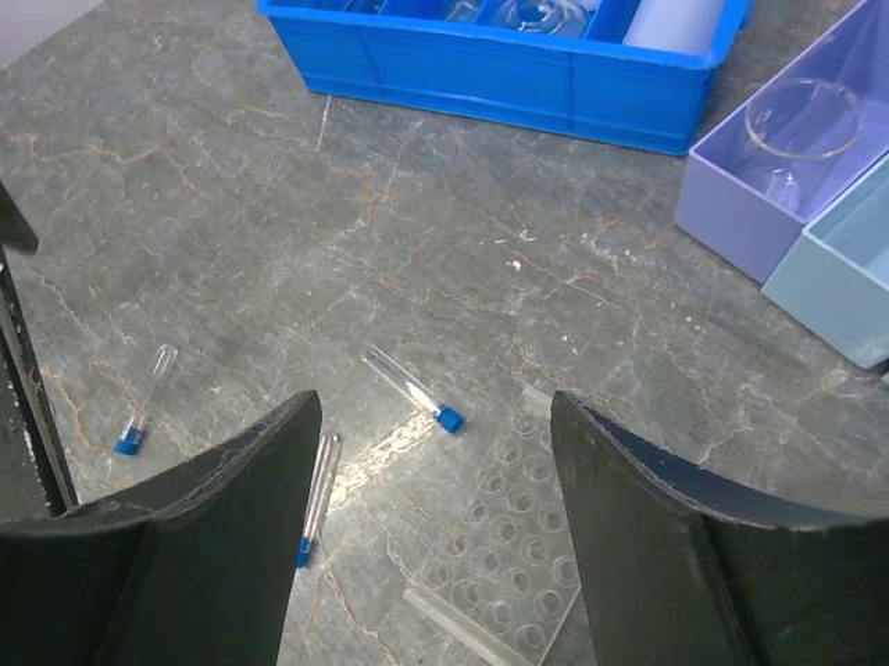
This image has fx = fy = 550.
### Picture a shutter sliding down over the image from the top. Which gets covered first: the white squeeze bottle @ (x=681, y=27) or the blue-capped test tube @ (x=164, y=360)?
the white squeeze bottle

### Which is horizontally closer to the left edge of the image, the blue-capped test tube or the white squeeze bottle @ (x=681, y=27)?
the blue-capped test tube

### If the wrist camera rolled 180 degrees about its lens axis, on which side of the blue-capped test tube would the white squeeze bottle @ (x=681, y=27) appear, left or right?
left

